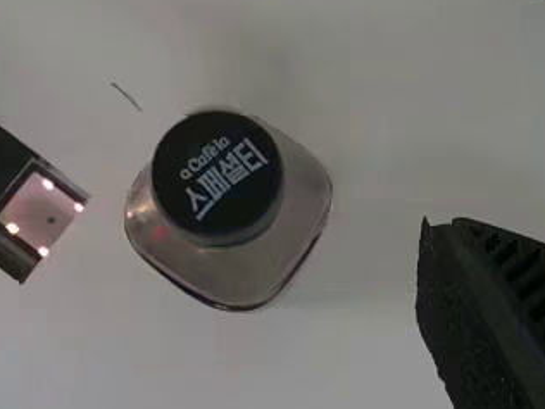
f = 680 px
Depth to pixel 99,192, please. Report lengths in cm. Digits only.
35.9
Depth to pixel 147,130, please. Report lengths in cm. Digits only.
36.5
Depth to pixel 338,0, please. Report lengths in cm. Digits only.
38.0
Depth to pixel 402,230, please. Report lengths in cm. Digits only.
35.5
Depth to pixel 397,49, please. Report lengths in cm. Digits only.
37.4
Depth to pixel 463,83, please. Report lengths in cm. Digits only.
37.1
